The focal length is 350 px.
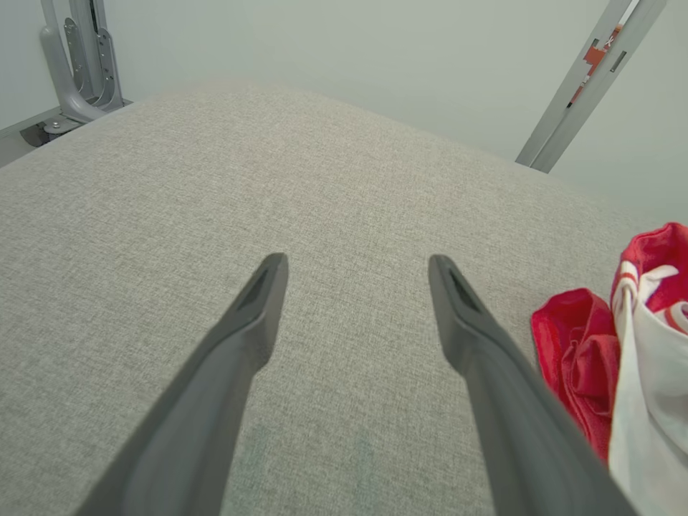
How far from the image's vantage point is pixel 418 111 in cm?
70.0

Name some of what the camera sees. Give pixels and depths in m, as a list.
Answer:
- garment [663, 358]: 0.160 m

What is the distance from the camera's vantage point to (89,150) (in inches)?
10.61

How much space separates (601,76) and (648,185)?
0.817 ft

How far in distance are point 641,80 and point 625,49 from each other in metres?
0.06

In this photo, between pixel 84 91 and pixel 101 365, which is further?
pixel 84 91

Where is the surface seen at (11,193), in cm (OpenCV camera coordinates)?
(-22.0, -4.2, 22.2)

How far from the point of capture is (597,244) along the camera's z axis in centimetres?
30.7

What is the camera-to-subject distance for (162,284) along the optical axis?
195mm

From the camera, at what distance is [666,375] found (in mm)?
160

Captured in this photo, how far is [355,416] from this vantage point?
0.17 meters

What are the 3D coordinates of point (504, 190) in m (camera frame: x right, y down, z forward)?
(0.160, -0.068, 0.342)

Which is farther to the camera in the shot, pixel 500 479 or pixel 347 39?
pixel 347 39

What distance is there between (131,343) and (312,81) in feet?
2.26

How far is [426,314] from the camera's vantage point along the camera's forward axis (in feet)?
0.70

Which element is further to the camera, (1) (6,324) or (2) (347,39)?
(2) (347,39)

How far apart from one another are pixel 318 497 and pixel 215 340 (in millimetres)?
113

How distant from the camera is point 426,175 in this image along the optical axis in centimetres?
32.6
